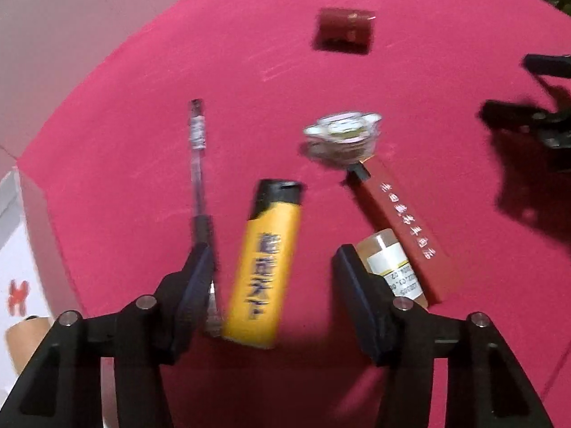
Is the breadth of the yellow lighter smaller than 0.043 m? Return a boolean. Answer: True
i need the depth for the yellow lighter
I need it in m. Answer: 0.117 m.
